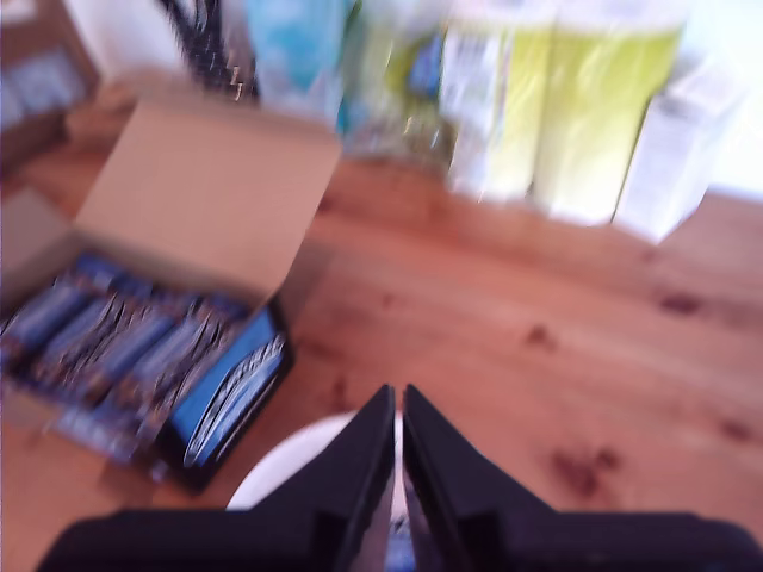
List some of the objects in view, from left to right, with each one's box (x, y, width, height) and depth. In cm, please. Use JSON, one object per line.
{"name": "open cardboard box", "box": [1, 94, 340, 395], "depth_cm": 47.5}
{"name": "light blue package", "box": [170, 309, 115, 157], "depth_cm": 39.2}
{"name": "white round plate", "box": [228, 412, 179, 109], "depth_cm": 38.5}
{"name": "light blue package", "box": [244, 0, 110, 126], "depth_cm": 65.7}
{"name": "clear plastic bag", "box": [342, 0, 112, 168], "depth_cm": 65.4}
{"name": "white carton", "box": [613, 63, 129, 180], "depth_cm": 53.2}

